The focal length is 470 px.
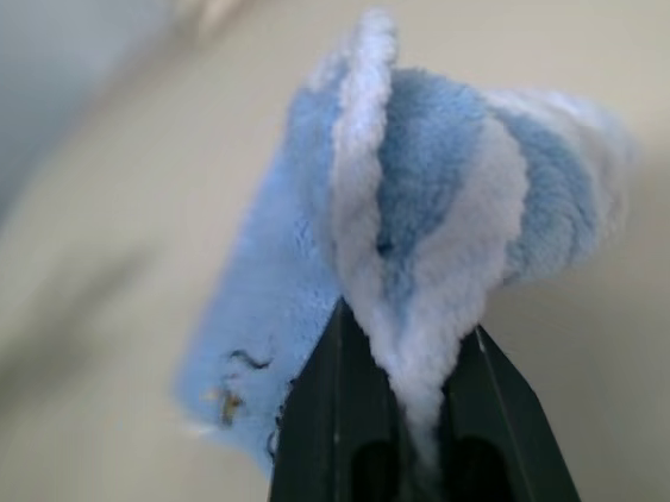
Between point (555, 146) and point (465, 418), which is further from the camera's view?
point (555, 146)

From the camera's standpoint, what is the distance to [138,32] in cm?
84.0

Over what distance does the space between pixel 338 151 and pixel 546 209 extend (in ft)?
0.117

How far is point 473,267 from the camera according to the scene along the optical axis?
6.5 centimetres

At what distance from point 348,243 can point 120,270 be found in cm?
33.0

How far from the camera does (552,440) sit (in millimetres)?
59

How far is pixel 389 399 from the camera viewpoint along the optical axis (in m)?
0.061

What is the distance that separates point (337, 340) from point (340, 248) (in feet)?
0.044

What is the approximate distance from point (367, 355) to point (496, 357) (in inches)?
0.70

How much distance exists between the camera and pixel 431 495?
6.3cm

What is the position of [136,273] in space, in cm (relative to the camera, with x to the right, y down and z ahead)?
(-14.1, 1.6, 33.5)

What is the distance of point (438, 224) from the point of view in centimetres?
6.7

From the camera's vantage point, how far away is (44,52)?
86.6 cm

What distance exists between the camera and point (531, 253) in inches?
2.93

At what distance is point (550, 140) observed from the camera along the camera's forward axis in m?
0.083

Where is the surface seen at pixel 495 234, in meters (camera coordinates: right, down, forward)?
(0.023, -0.002, 0.066)

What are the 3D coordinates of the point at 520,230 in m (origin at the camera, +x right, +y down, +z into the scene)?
(0.027, -0.003, 0.067)

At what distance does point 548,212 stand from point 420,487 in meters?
0.047

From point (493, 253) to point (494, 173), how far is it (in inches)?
0.49

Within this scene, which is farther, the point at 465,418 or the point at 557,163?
the point at 557,163
